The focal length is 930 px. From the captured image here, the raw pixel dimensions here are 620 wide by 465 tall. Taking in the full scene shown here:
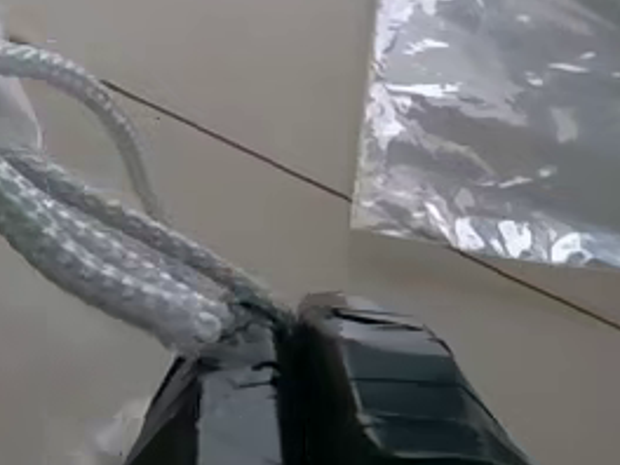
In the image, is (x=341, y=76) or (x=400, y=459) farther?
(x=341, y=76)

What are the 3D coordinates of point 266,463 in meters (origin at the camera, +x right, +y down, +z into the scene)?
(-0.003, 0.016, 0.066)

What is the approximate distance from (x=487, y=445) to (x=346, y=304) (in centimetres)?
2.3

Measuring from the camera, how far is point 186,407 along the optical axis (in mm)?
73

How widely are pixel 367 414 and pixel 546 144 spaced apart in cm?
18.6

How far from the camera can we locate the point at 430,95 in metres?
0.25

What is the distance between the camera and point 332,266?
0.21m

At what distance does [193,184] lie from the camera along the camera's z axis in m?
0.22

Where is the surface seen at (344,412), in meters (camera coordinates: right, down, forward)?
(0.002, 0.014, 0.072)

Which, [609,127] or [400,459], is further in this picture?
[609,127]

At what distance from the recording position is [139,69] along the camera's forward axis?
0.24 meters

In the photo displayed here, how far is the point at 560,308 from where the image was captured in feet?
0.71

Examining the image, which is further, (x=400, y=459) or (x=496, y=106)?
(x=496, y=106)

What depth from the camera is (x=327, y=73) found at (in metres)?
0.25

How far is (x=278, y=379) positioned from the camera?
0.08 meters

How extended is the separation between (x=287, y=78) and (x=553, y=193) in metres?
0.07

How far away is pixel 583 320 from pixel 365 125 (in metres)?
0.07
